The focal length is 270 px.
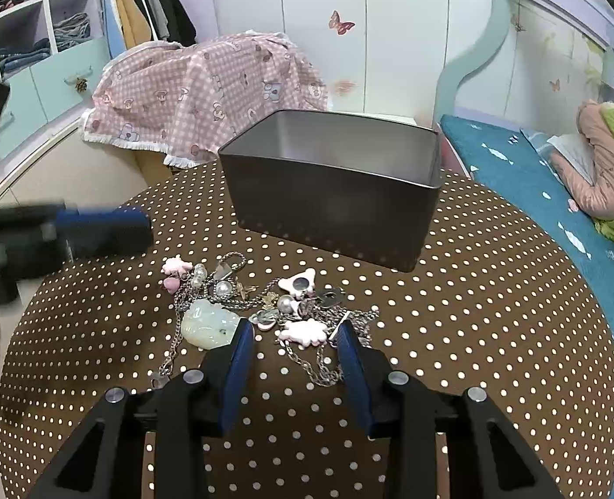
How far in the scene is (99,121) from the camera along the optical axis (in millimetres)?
627

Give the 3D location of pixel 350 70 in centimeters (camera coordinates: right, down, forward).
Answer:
(23.0, -90.2, 113.2)

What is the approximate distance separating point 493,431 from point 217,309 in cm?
14.6

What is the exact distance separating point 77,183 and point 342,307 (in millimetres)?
926

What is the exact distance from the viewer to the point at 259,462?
99mm

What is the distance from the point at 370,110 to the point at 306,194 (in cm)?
136.0

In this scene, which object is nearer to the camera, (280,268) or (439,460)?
(439,460)

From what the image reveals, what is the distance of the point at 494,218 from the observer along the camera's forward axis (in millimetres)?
210

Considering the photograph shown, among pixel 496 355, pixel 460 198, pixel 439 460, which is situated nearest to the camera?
pixel 439 460

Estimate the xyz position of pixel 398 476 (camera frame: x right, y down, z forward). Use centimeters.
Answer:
(2.1, 5.0, 4.1)

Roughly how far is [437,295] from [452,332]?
0.028 metres

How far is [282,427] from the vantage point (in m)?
0.113

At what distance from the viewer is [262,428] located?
11.2cm

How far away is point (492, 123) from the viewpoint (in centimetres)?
110.3

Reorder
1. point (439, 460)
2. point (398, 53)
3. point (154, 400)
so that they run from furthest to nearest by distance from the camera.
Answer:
1. point (398, 53)
2. point (439, 460)
3. point (154, 400)

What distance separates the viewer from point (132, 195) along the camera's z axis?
0.897 metres

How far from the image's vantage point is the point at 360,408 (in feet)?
0.244

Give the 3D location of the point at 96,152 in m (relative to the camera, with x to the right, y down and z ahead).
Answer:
(-0.714, -0.342, 0.673)

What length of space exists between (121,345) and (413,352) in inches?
7.37

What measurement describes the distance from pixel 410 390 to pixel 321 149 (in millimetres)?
218

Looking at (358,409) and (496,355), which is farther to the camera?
(496,355)

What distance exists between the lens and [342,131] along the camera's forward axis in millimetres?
217

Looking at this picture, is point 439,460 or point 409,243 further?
point 409,243
